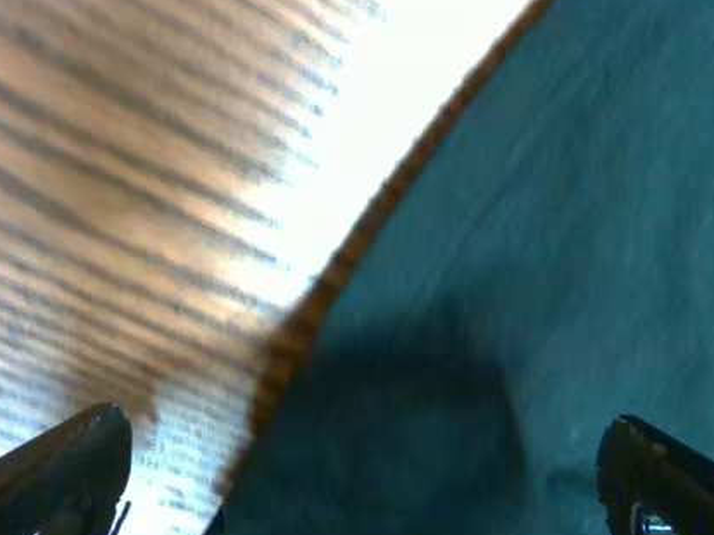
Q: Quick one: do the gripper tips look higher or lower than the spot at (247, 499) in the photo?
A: Higher.
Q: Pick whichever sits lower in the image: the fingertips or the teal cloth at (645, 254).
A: The fingertips.
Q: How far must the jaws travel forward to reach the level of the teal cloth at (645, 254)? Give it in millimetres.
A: 39 millimetres.
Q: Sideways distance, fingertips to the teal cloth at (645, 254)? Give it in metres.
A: Right by 0.062 metres.
